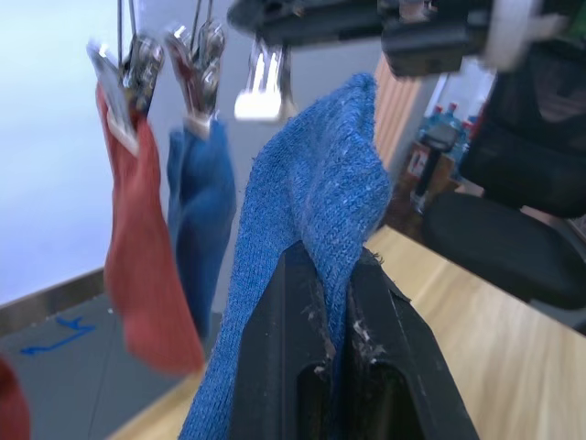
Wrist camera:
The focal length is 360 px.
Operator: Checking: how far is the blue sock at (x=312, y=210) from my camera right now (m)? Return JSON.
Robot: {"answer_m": 0.079}
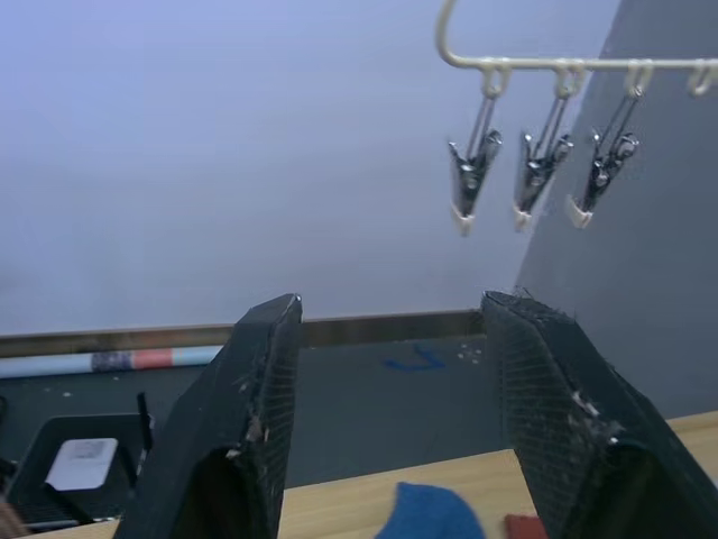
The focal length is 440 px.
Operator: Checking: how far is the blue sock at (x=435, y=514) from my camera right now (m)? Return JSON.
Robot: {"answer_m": 0.279}
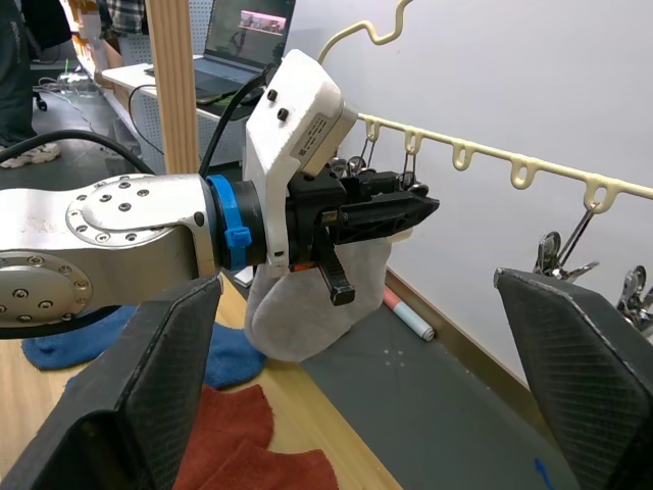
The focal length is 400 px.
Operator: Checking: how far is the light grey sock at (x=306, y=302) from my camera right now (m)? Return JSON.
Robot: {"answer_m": 0.298}
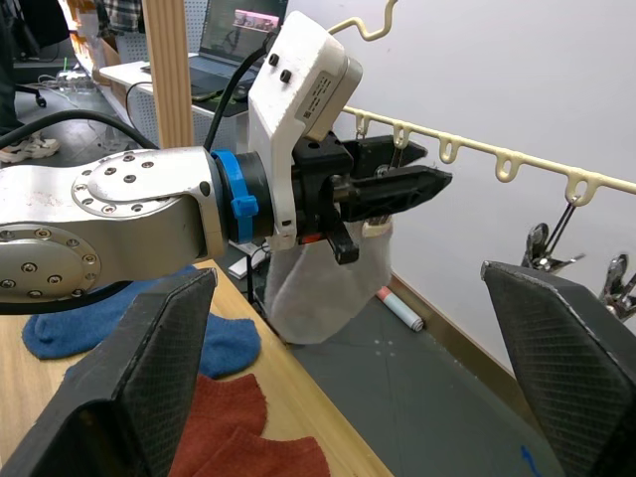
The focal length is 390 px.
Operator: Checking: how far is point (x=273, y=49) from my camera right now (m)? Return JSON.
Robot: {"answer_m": 0.197}
